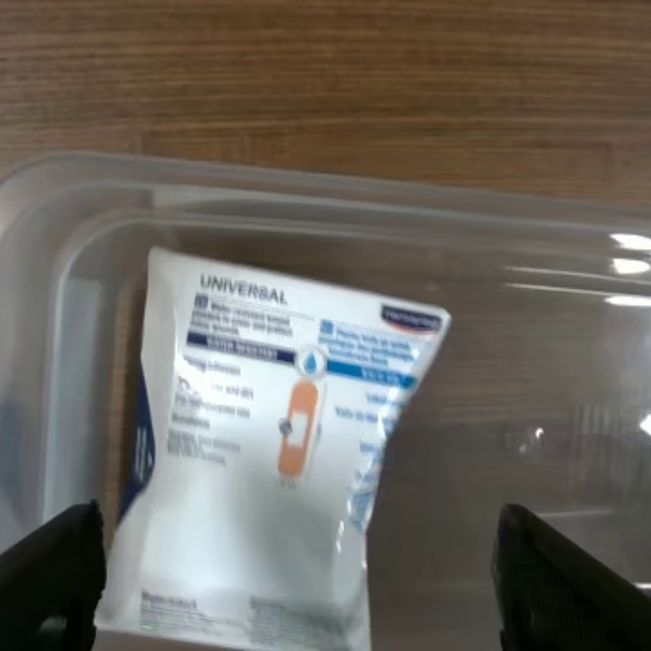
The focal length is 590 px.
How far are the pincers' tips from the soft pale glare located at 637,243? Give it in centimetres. 19.0
